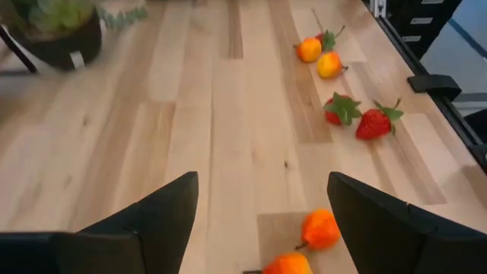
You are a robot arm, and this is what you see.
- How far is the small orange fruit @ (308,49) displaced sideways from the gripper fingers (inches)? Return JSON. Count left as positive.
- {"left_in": -2.9}
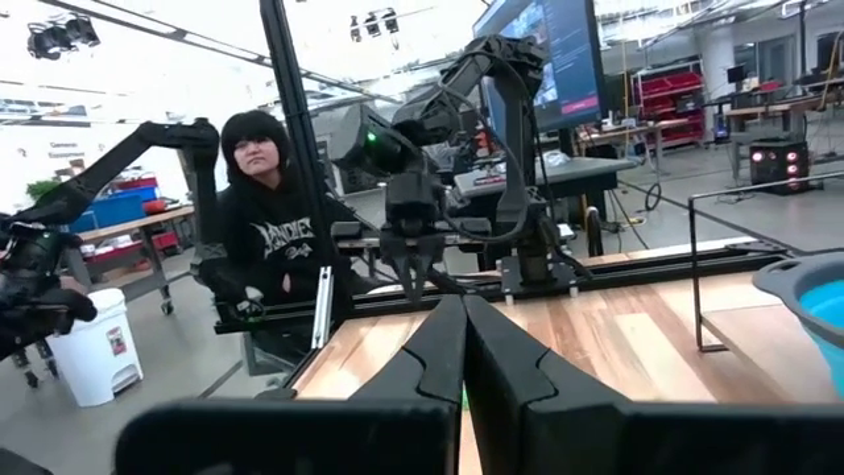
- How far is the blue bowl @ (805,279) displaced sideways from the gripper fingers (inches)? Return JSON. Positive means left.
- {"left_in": -11.7}
